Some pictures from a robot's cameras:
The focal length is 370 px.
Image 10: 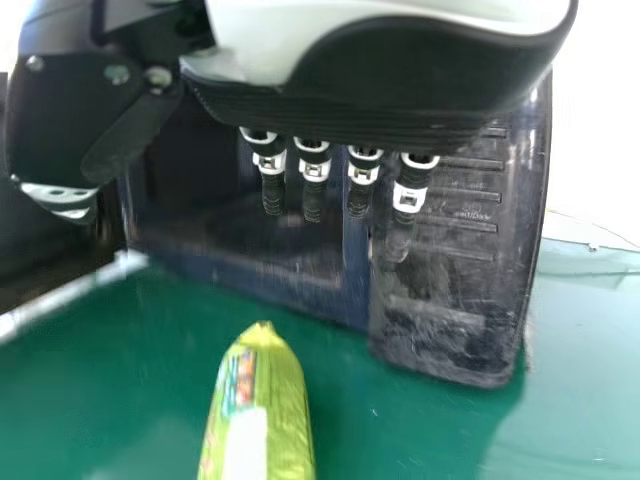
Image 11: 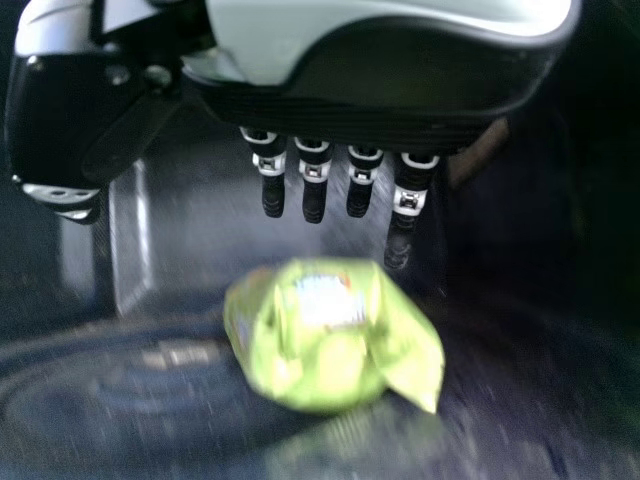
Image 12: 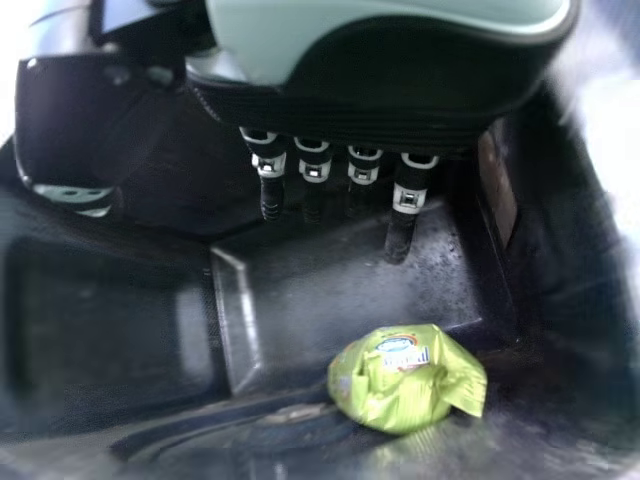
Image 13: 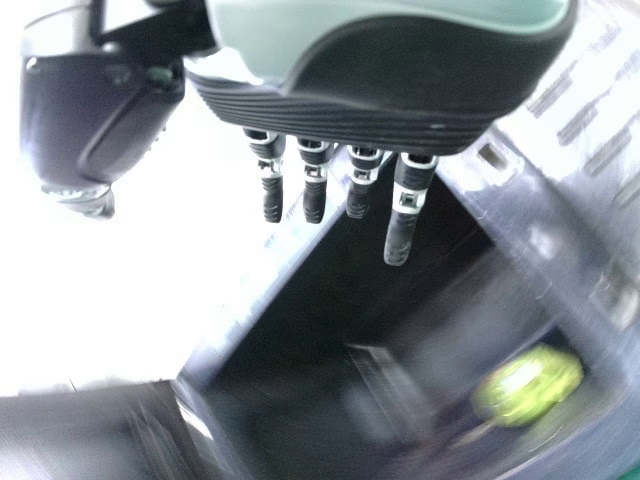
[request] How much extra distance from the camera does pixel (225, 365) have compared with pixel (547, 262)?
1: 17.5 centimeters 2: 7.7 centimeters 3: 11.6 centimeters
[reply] 1
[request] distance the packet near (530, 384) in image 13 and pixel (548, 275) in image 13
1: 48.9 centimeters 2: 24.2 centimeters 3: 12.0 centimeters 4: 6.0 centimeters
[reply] 3
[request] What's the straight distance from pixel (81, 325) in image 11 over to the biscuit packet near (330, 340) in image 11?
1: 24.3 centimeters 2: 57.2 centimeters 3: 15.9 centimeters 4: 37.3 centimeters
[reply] 1
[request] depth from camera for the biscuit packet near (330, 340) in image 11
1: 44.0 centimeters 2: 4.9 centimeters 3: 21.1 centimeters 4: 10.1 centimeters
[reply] 4
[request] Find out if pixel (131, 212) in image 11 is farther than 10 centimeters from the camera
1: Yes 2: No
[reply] 1
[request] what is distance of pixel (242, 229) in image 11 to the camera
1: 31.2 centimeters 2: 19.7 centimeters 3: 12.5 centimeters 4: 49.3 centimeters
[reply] 1
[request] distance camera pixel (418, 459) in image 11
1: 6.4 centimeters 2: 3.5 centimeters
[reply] 1
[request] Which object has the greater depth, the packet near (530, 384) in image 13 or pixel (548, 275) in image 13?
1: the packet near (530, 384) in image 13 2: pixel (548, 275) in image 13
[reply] 1
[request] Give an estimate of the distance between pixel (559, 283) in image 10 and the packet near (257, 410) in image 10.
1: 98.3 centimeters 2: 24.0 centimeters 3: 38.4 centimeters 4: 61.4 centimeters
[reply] 3
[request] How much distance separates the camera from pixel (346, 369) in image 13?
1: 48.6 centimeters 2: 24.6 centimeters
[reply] 1
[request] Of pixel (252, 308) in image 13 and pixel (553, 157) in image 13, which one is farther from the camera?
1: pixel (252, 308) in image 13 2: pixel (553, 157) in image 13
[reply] 1
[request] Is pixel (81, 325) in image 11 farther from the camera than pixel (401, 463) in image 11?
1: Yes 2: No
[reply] 1
